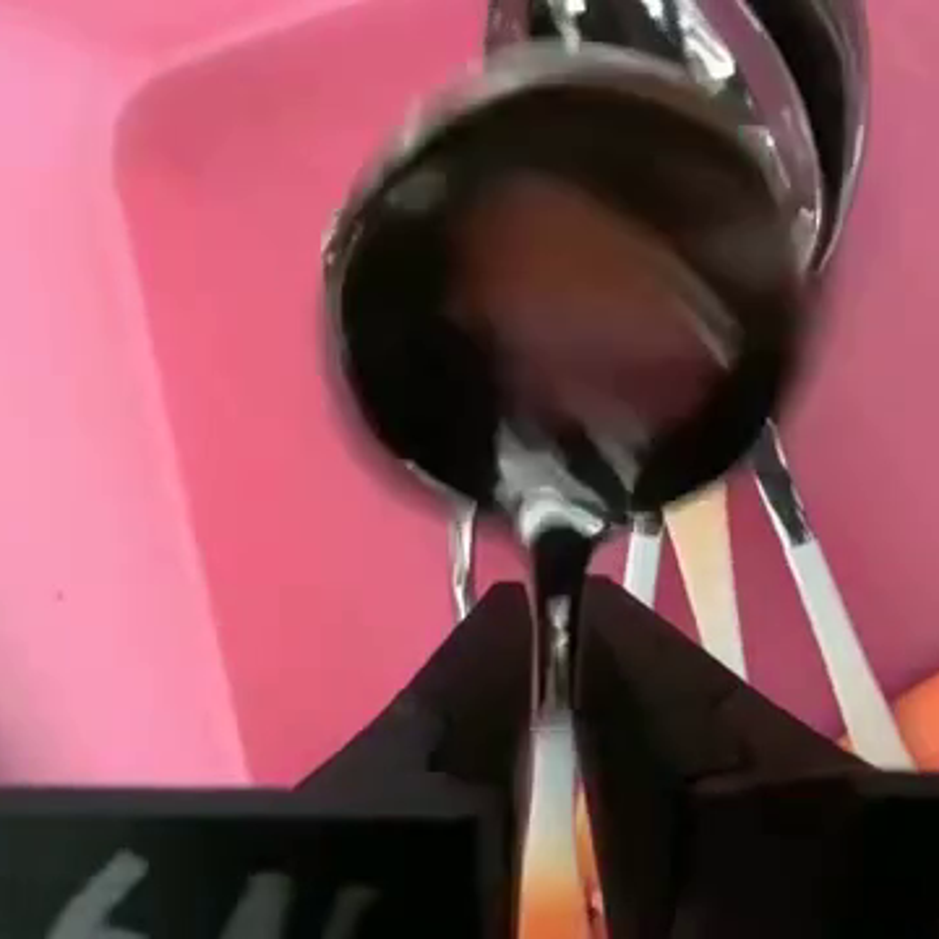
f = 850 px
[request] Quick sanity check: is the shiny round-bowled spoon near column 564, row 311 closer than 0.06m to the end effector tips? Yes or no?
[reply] Yes
